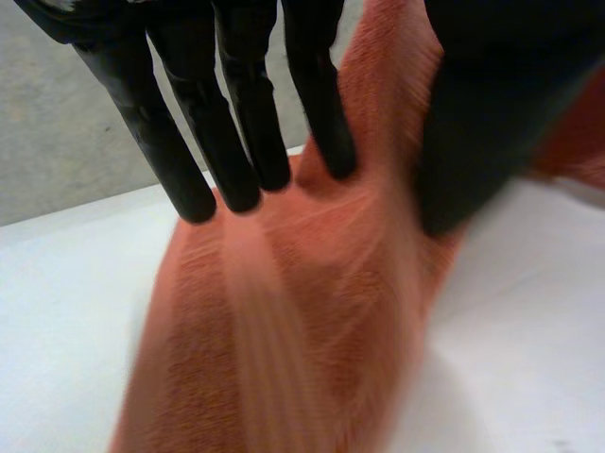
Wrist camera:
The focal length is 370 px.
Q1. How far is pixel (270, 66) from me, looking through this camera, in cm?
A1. 62.4 cm.

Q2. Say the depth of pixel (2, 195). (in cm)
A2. 53.3 cm.

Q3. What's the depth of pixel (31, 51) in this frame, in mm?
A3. 500 mm.

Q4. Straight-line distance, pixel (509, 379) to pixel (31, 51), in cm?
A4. 65.3 cm.

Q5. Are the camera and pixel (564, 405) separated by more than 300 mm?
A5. No.

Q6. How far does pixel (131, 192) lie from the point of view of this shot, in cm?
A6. 58.1 cm.

